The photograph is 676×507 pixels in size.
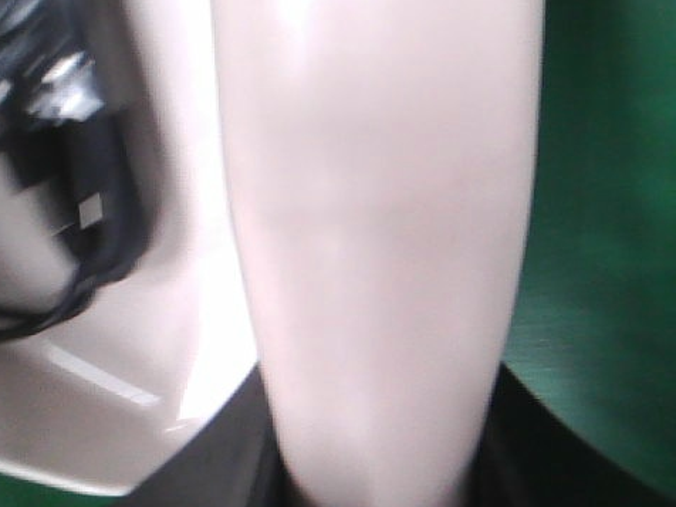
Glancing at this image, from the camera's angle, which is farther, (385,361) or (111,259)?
(111,259)

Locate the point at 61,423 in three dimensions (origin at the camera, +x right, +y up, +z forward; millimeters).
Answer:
(-85, -52, 227)

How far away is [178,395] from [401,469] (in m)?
0.163

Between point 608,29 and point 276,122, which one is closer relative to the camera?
point 276,122

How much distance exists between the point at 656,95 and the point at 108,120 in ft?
0.486

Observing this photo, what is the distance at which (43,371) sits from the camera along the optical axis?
238 mm

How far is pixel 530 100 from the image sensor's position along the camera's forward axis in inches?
3.29

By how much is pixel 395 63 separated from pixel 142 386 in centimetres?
18.7

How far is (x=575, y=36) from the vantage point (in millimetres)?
182

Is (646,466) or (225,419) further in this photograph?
(646,466)

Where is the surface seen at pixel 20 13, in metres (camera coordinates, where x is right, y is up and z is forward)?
(-0.084, 0.064, 0.186)

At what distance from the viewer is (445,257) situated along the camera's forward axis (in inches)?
3.26

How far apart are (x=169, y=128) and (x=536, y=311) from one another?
4.84 inches

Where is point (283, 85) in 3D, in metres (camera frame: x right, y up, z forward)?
(-0.006, 0.019, 0.078)

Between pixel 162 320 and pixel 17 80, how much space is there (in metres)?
0.085

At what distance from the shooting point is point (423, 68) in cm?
7.5

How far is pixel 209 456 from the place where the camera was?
0.262ft

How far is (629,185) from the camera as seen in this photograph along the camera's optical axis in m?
0.190

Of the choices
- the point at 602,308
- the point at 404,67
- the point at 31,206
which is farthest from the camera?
the point at 31,206

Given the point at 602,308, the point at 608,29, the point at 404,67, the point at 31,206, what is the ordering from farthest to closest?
the point at 31,206 > the point at 602,308 > the point at 608,29 > the point at 404,67

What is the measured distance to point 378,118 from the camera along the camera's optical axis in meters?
0.077

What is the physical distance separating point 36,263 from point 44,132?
0.050m

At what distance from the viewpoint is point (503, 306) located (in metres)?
0.089
